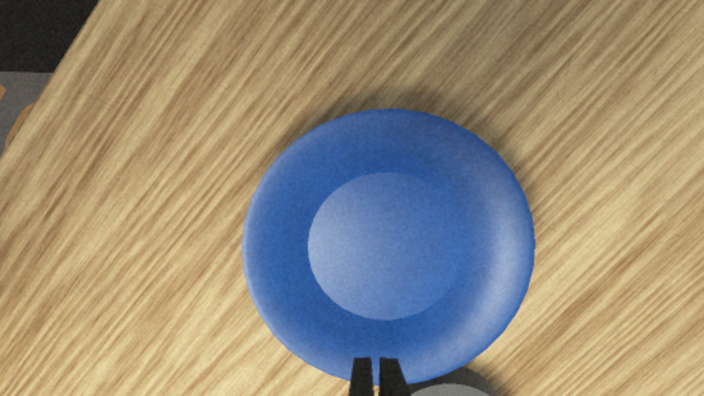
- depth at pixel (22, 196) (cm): 25.9
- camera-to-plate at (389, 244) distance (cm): 25.7
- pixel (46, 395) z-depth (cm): 28.7
